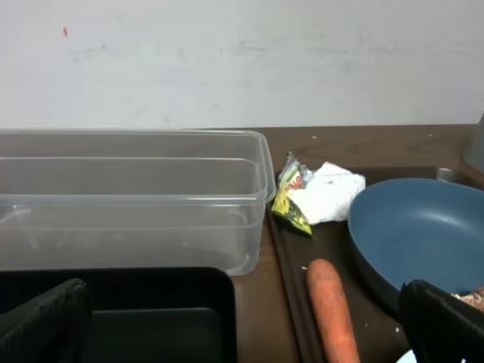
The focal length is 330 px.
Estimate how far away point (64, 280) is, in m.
0.257
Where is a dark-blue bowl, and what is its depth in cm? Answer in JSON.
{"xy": [440, 233], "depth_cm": 36.6}
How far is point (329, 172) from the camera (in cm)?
42.3
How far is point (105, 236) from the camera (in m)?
0.274
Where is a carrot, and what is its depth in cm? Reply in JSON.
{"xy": [330, 306], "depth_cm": 25.7}
